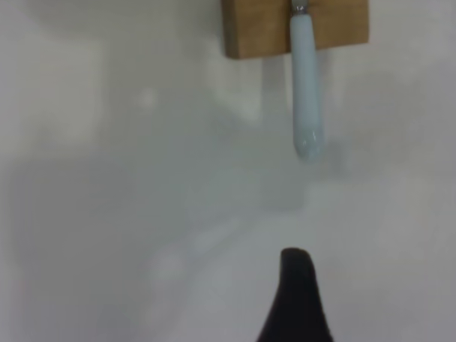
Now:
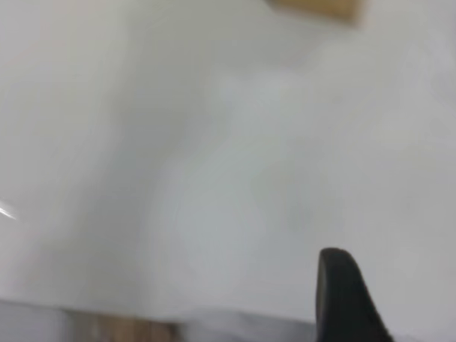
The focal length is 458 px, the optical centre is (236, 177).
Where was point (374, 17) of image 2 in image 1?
[370, 10]
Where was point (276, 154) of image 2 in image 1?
[305, 231]
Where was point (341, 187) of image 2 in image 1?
[403, 241]
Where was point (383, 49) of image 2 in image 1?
[395, 46]
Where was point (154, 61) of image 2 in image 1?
[98, 168]
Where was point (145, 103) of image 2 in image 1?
[104, 229]
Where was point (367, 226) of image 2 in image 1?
[454, 279]
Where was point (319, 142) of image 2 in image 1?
[356, 194]
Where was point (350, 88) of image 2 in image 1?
[370, 110]
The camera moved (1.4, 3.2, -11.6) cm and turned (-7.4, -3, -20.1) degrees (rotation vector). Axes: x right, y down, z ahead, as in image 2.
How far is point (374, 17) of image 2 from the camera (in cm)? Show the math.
Same point in image 1: (370, 10)
Lens distortion: small
Corrected for the turn = (370, 10) rotated by (7.4, 3, 20.1) degrees = (468, 3)
Shift in x = 468 - 374 = 94 px
Pixels from centre = 468 - 236 = 232 px
Depth = (focal length * move right - pixels from centre * move ahead) / shift = (458 * 1.4 - 232 * (-11.6)) / 94 = (641.2 - (-2691.2)) / 94 = 3332.4 / 94 = 35.5 cm
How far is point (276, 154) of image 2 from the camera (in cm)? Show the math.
Same point in image 1: (305, 231)
Lens distortion: small
Corrected for the turn = (305, 231) rotated by (7.4, 3, 20.1) degrees = (316, 197)
Shift in y = 197 - 154 = 43 px
Pixels from centre = 197 - 177 = 20 px
Depth = (focal length * move down - pixels from centre * move ahead) / shift = (458 * 3.2 - 20 * (-11.6)) / 43 = (1465.6 - (-232)) / 43 = 1697.6 / 43 = 39.5 cm
